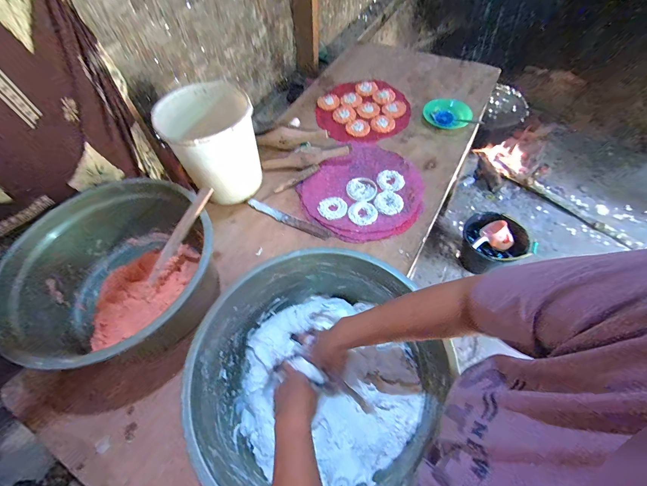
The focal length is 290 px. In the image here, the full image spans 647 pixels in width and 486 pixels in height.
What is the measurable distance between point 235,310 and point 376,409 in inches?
12.34

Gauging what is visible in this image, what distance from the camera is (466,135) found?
962 mm

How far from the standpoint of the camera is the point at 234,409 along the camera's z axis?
1.802 feet

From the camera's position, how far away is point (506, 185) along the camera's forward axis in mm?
2046

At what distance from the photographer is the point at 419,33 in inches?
82.13

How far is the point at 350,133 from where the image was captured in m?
1.026

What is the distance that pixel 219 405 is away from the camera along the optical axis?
50.1cm

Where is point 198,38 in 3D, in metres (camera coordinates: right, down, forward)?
(-0.379, -0.620, 0.897)

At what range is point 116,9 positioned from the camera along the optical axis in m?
0.683

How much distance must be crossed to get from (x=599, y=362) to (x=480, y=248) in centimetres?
159.4

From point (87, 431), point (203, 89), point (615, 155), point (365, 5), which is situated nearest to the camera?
point (87, 431)

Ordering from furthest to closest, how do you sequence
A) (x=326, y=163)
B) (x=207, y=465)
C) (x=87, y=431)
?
(x=326, y=163) > (x=87, y=431) > (x=207, y=465)

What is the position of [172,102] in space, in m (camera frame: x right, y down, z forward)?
(-0.398, -0.369, 0.778)

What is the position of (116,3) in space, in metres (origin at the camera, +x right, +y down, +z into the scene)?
(-0.477, -0.551, 0.679)

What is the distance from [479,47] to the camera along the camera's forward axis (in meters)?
2.037

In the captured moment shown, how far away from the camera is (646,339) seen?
164 mm

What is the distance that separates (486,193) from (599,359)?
2125 millimetres

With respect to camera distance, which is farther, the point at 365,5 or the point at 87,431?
the point at 365,5

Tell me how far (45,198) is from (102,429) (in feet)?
1.604

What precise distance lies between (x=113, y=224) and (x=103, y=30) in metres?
0.449

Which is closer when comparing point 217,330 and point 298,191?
point 217,330

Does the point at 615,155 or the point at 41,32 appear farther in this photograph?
the point at 615,155

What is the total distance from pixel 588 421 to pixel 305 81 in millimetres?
1506
